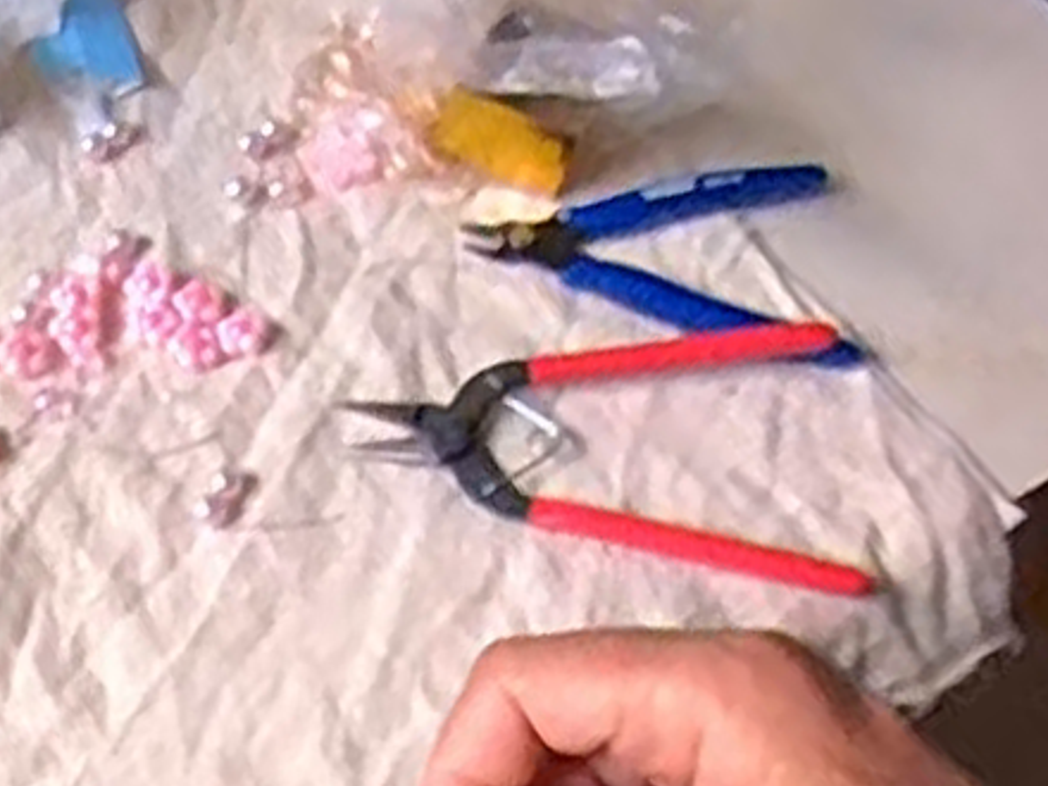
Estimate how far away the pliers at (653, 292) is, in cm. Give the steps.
Opposite edges: (464, 247), (829, 175)
Real size parallel to the image plane ≈ 11.8 cm
Size in pixels = sqrt((829 - 464)^2 + (247 - 175)^2) = 372 px
Focal length ≈ 1600 px
Distance from the camera = focal length * real size / size in pixels = 1600 * 11.8 / 372 = 50.8 cm
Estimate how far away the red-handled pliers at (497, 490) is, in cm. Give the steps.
Opposite edges: (338, 406), (838, 339)
Real size parallel to the image plane ≈ 14.6 cm
Size in pixels = sqrt((838 - 338)^2 + (406 - 339)^2) = 504 px
Distance from the camera = focal length * real size / size in pixels = 1600 * 14.6 / 504 = 46.3 cm
